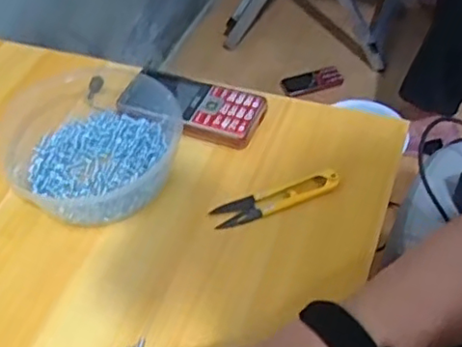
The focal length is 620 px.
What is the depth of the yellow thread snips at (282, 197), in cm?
50.1
